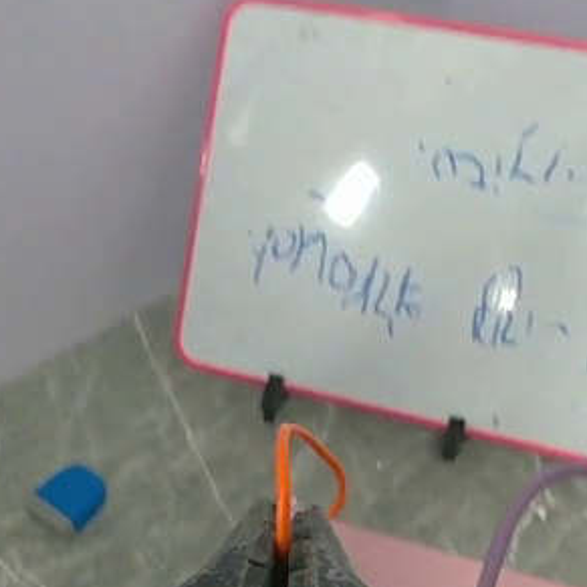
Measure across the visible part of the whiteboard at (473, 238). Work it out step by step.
Real size ~ 29.4 cm
Endpoints: (440, 424), (510, 35)
Size in the image = sqrt((510 - 440)**2 + (424 - 35)**2) = 395 px
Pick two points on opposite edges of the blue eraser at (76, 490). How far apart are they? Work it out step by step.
Real size ~ 5.2 cm
Endpoints: (45, 522), (95, 472)
Size in the image = sqrt((95 - 45)**2 + (522 - 472)**2) = 71 px
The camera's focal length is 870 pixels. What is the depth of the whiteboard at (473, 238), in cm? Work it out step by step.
Depth = focal length * real size / size in the image = 870 * 29.4 / 395 = 64.8 cm
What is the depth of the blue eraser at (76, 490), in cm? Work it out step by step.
Depth = focal length * real size / size in the image = 870 * 5.2 / 71 = 63.7 cm
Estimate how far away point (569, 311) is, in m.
0.654
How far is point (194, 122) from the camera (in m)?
0.728
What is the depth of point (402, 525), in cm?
67.6
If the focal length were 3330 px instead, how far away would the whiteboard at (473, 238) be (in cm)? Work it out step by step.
Depth = focal length * real size / size in the image = 3330 * 29.4 / 395 = 247.9 cm
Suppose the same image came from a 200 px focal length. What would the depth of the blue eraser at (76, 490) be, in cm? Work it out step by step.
Depth = focal length * real size / size in the image = 200 * 5.2 / 71 = 14.6 cm
